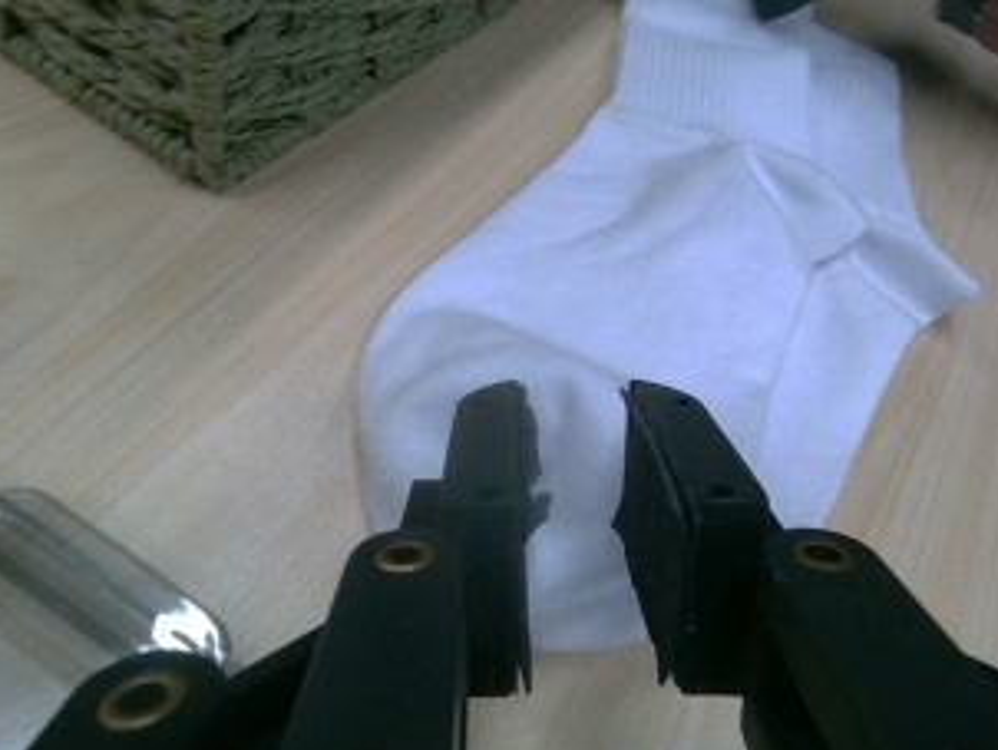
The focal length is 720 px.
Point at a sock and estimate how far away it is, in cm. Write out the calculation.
Position in the image: (679, 256)
Edge pixels: (508, 205), (845, 472)
Apparent span = √((845 - 508)² + (472 - 205)²) = 430 px
Physical span ≈ 10.5 cm
Depth = focal length · physical span / apparent span = 720 · 10.5 / 430 = 17.6 cm
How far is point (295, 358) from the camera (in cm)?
14.5
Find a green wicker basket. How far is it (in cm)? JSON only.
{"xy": [216, 77], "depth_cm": 13.9}
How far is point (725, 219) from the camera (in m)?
0.196
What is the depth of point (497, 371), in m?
0.143
